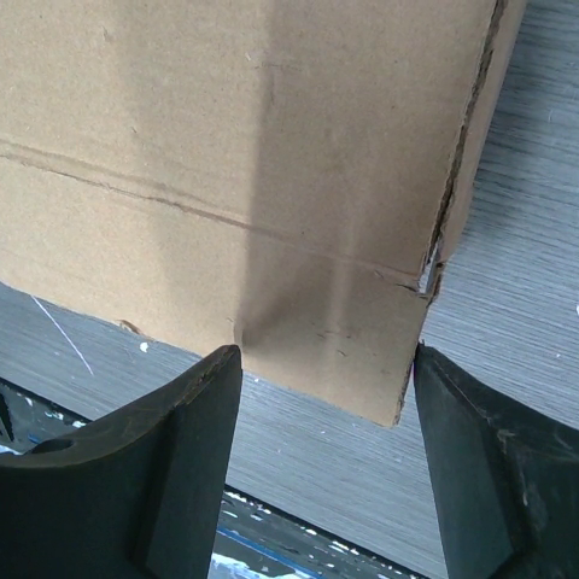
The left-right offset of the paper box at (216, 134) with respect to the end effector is 1 inch to the left.
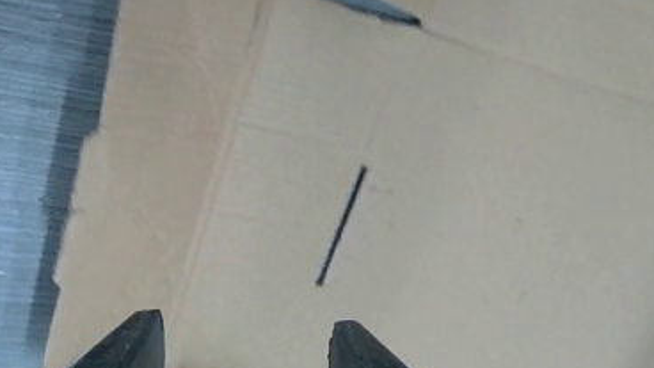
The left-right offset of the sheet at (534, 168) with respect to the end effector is 5 inches to the right.
